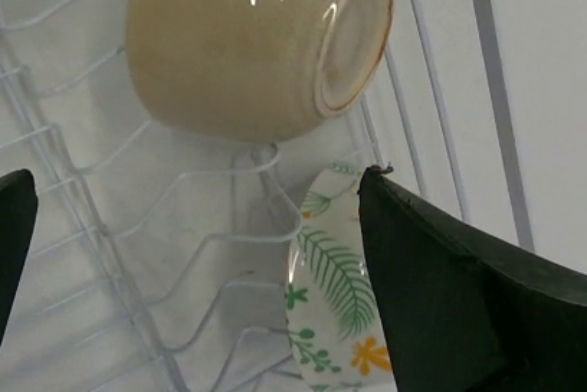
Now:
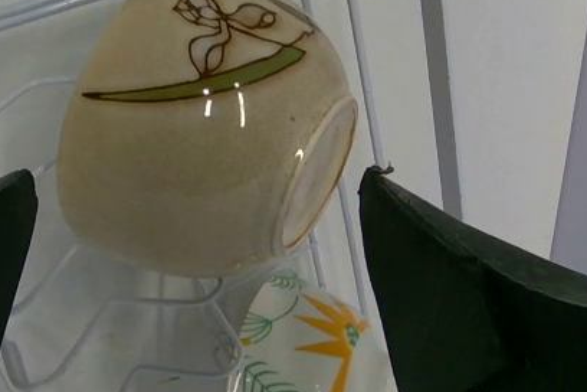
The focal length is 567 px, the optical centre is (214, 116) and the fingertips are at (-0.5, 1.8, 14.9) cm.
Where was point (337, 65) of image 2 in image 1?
out of view
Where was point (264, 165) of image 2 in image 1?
[299, 21]
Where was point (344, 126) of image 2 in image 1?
out of view
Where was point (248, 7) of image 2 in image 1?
out of view
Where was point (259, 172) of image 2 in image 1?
[295, 28]
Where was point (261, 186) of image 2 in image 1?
[298, 42]
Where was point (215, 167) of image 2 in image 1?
[256, 25]
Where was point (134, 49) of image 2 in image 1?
out of view
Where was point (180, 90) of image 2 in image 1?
out of view
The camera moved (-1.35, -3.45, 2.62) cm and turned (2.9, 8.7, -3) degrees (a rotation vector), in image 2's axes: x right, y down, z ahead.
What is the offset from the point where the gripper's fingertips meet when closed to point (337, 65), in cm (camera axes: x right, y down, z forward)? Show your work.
Match in image 1: out of view, so can't triangulate
Depth ≈ 18.6 cm
Right of the camera = (x - centre x) * depth / focal length = (337 - 214) * 18.6 / 567 = 4.0 cm
Down from the camera = (y - centre y) * depth / focal length = (65 - 116) * 18.6 / 567 = -1.7 cm
From the fingertips = (right, down, depth) - fingertips = (4.0, -1.7, 18.6) - (-0.5, 1.8, 14.9) = (4.5, -3.5, 3.7) cm
Between the fingers? no
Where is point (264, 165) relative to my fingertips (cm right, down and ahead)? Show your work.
Match in image 1: (299, 21)
Lens distortion: small
With the camera's turn undone = (299, 21) rotated by (-2.9, -8.7, 3) degrees = (216, 53)
Disparity in y = 53 - 165 = -112 px
Pixels from centre = 53 - 116 = -63 px
Depth = (focal length * move down - pixels from centre * move ahead) / disparity = (567 * (-3.45) - (-63) * 2.62) / (-112) = (-1956.15 - (-165.06)) / (-112) = -1791.09 / (-112) = 16.0 cm
Right of the camera = (x - centre x) * depth / focal length = (264 - 214) * 16.0 / 567 = 1.4 cm
Down from the camera = (y - centre y) * depth / focal length = (165 - 116) * 16.0 / 567 = 1.4 cm
From the fingertips = (right, down, depth) - fingertips = (1.4, 1.4, 16.0) - (-0.5, 1.8, 14.9) = (1.9, -0.4, 1.1) cm
Between the fingers? maybe
